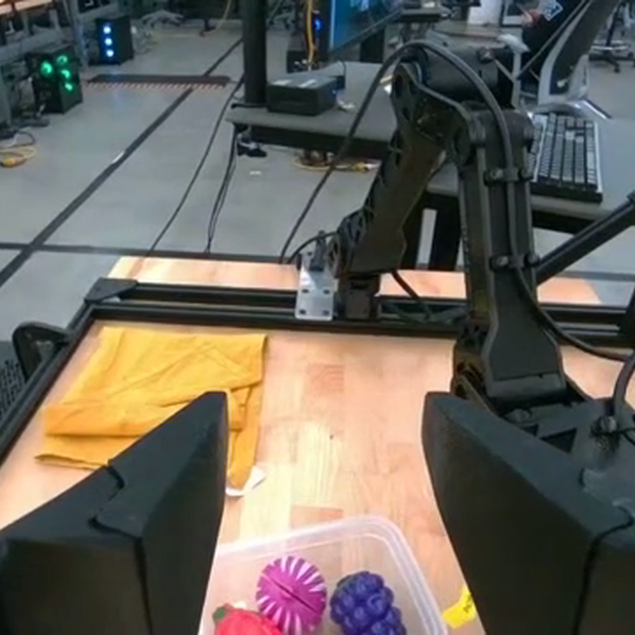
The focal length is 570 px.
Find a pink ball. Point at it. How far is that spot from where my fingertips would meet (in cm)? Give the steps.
Where the fingertips would meet: at (330, 423), depth: about 11.0 cm
Pink ball: at (291, 582), depth: about 42.8 cm
Ahead = object depth - fingertip depth = 42.8 - 11.0 = 31.8 cm
Right of the fingertips: about 0.1 cm
Down from the fingertips: about 17.6 cm
Straight-line distance = sqrt(ahead^2 + right^2 + down^2) = sqrt(31.8^2 + 0.1^2 + 17.6^2) = 36.3 cm
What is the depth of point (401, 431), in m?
0.625
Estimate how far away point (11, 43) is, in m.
4.514
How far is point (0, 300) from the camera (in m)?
2.495
